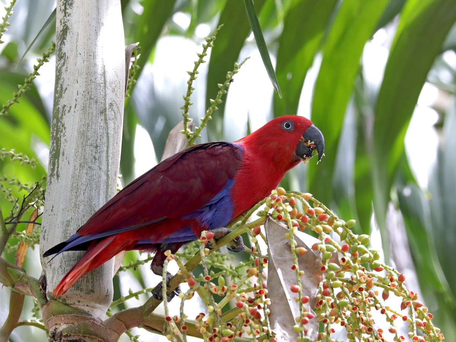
breadth of the red parrot:
12 cm.
longest side of the red parrot:
33 cm.
camera depth of the red parrot:
74 cm.
